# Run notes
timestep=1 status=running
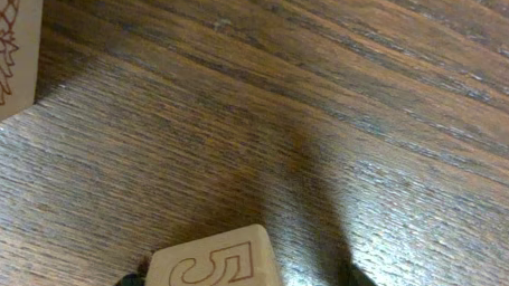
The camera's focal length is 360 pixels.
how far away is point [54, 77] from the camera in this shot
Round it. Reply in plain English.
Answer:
About 8 cm from the camera.
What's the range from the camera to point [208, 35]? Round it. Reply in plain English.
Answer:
Point [208, 35] sits about 8 cm away.
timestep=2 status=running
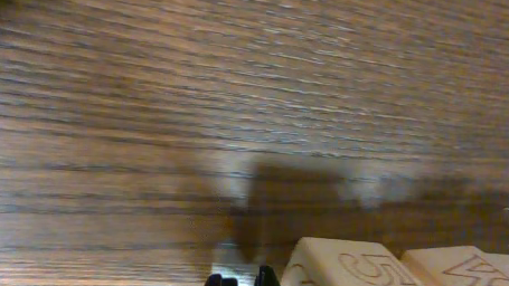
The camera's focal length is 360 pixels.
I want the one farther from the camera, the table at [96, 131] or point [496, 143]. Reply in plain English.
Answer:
Point [496, 143].
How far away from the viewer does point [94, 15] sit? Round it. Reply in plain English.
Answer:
Somewhere near 7 cm.
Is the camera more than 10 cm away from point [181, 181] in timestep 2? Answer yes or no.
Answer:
no
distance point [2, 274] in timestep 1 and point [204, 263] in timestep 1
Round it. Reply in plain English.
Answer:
6 cm
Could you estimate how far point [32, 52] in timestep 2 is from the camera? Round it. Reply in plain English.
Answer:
7 cm from the camera.
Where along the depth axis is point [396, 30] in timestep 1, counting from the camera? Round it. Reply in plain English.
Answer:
Looks like 8 cm.
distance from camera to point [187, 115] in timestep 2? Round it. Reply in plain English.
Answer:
Depth: 8 cm.
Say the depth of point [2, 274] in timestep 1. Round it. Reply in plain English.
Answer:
9 cm, roughly.
